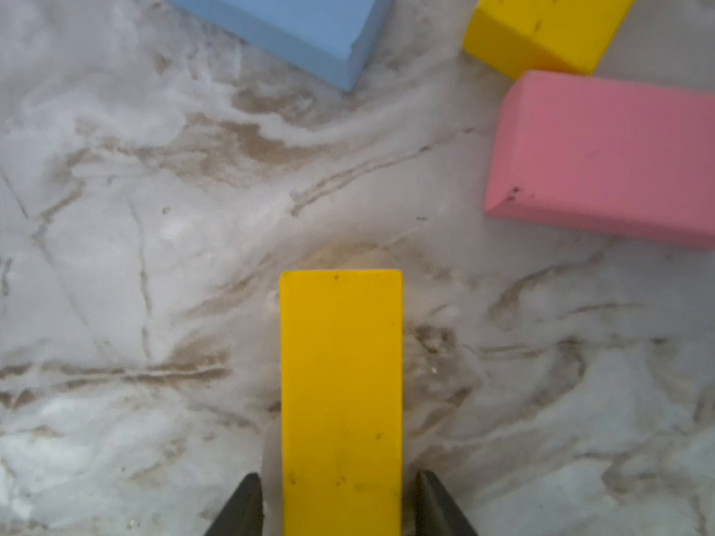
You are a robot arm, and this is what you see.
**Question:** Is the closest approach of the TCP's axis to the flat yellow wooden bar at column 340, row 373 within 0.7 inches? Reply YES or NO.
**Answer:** NO.

